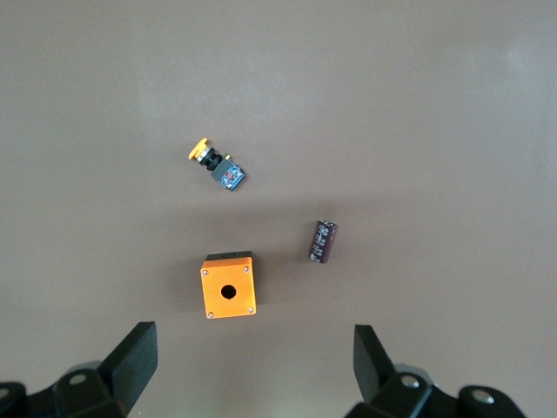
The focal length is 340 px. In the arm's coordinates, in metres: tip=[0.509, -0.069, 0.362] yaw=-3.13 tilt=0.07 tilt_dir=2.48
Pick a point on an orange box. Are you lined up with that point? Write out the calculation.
Orange box: at (227, 272)
Where the gripper would land: (257, 211)
Gap right in the image ≈ -0.044 m
Gap up in the image ≈ -0.076 m
Image right, in the arm's axes = (cos(yaw), sin(yaw)) = (cos(-3.13), sin(-3.13)) = (-1.000, -0.012)
Image up, in the arm's axes = (-sin(yaw), cos(yaw)) = (0.012, -1.000)
Move = gap right × image right + gap up × image up = -0.044 × (-1.000, -0.012) + (-0.076) × (0.012, -1.000) = (0.043, 0.077) m
Goal = tip + move = (0.509, -0.069) + (0.043, 0.077) = (0.552, 0.008) m
Length of the move = √(0.043² + 0.077²) = 0.088 m
Lined up (within 0.02 m)? 0.088 ≥ 0.02, so no
